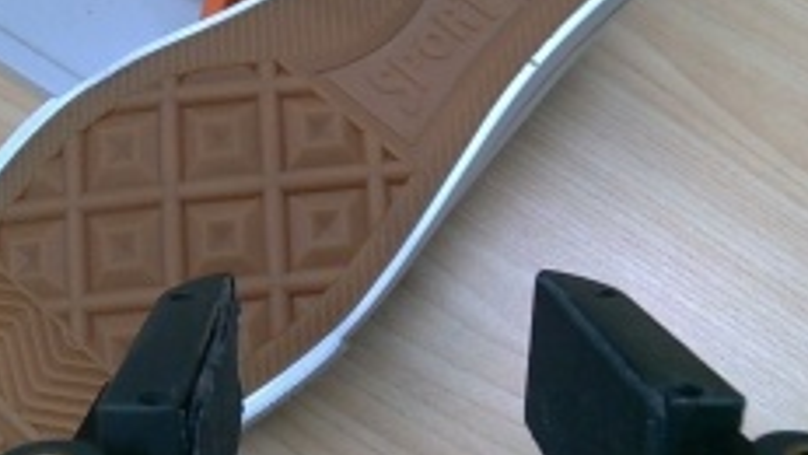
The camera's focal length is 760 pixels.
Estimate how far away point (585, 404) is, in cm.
8.5
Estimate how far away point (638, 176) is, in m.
0.238
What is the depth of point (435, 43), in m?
0.186
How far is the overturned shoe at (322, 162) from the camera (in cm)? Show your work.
Physical size ≈ 7.7 cm
Edge pixels: (202, 21), (408, 264)
Size in pixels = sqrt((408 - 202)^2 + (264 - 21)^2) = 319 px
Depth = focal length * physical size / size in pixels = 760 * 7.7 / 319 = 18.3 cm
